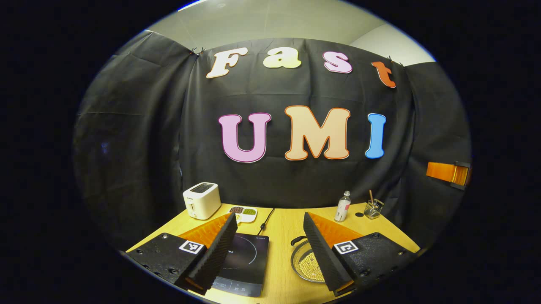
The point at (268,118) has a depth from the camera of 0.66 meters.
The white toaster at (201,201) sits 0.54 meters from the camera.
Looking at the wooden table at (282,223) and the point at (286,200), the one further back is the point at (286,200).
Checking the point at (213,224) against the point at (165,98), the one with less depth is the point at (213,224).
